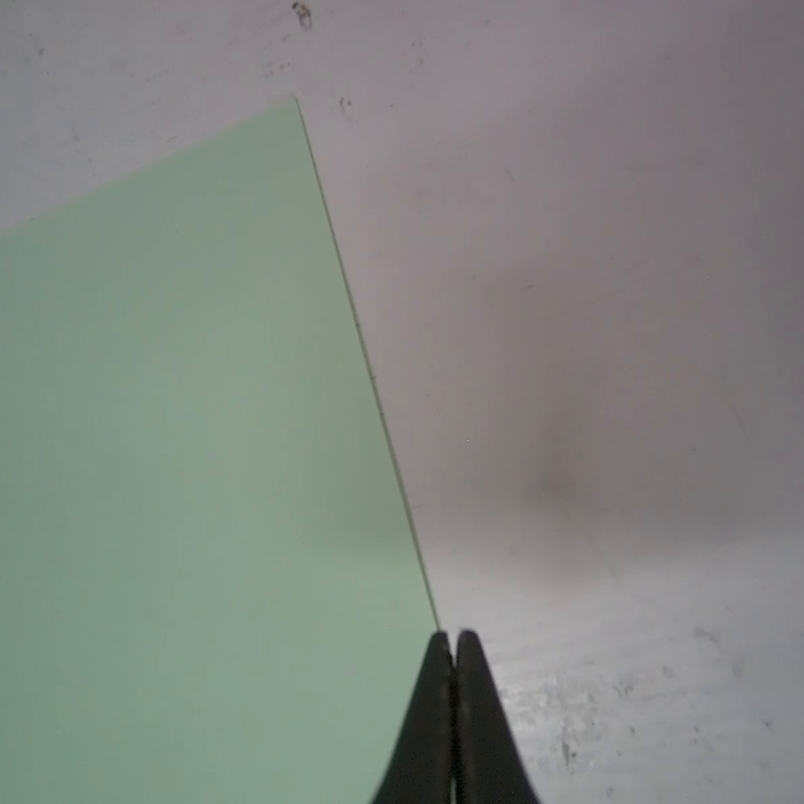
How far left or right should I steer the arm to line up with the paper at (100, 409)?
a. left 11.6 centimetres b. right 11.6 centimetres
a
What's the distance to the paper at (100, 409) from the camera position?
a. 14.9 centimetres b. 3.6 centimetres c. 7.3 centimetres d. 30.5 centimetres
a
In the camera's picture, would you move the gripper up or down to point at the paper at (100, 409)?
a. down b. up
b
